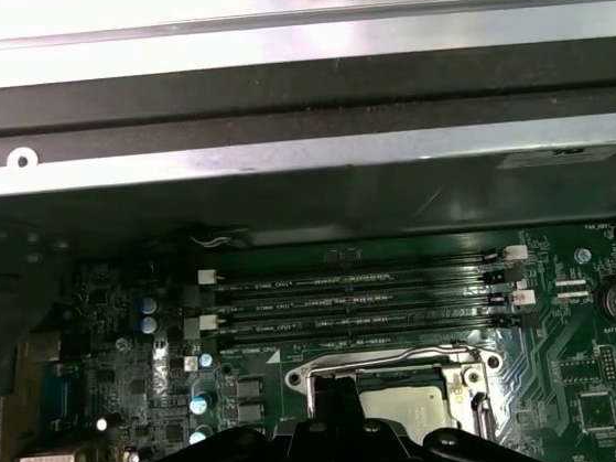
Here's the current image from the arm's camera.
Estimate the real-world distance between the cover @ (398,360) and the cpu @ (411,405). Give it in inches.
About 0.8 in apart.
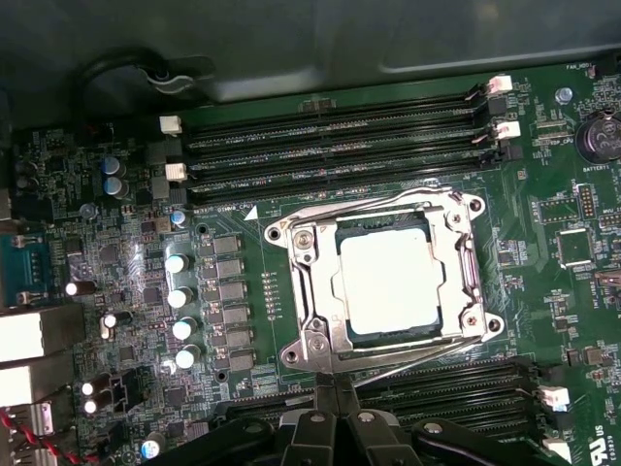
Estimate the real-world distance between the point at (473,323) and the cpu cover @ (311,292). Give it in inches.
About 2.9 in apart.
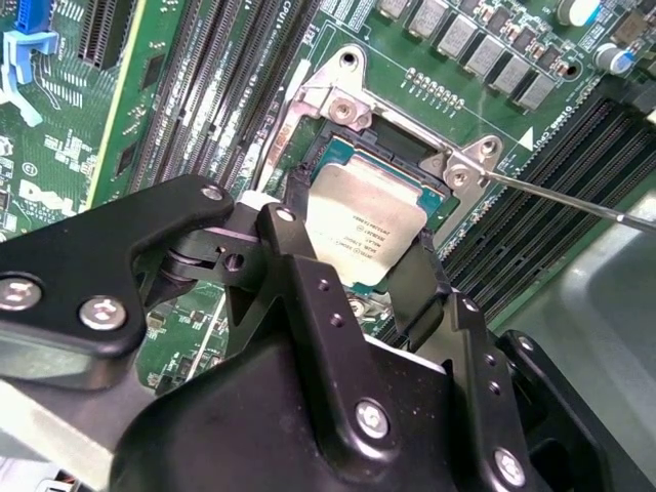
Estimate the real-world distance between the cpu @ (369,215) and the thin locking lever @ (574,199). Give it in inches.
About 2.9 in apart.
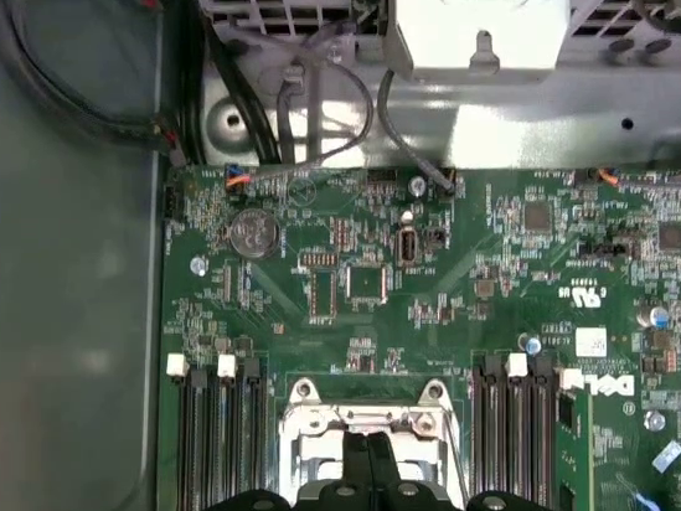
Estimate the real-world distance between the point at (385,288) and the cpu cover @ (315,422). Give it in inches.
About 2.5 in apart.
